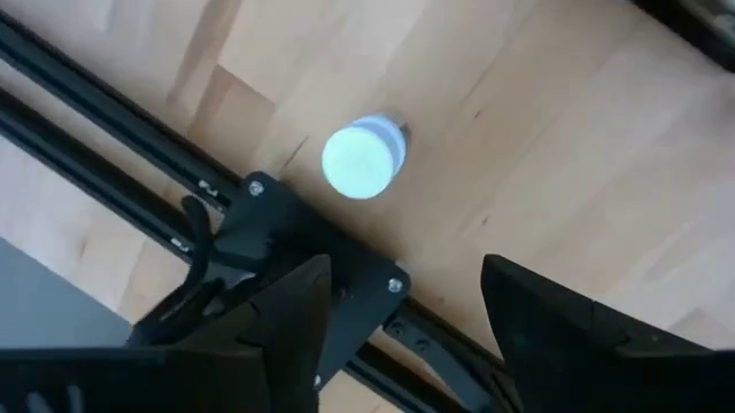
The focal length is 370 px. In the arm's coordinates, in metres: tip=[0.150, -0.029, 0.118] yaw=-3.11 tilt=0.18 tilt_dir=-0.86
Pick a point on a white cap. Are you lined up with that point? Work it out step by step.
White cap: pixel (363, 155)
Where the gripper would land: (410, 196)
Offset right in the picture ~ -0.020 m
Offset up in the picture ~ 0.031 m
Picture right, in the arm's axes = (cos(yaw), sin(yaw)) = (cos(-3.11), sin(-3.11)) = (-1.000, -0.032)
Picture up, in the arm's axes = (-sin(yaw), cos(yaw)) = (0.032, -1.000)
Move = offset right * picture right + offset up * picture up = -0.020 * (-1.000, -0.032) + 0.031 * (0.032, -1.000) = (0.021, -0.030) m
Target = tip + move = (0.150, -0.029) + (0.021, -0.030) = (0.171, -0.059) m
Length of the move = sqrt(0.021**2 + (-0.030)**2) = 0.037 m
Lined up (within 0.02 m)? 0.037 >= 0.02, so no
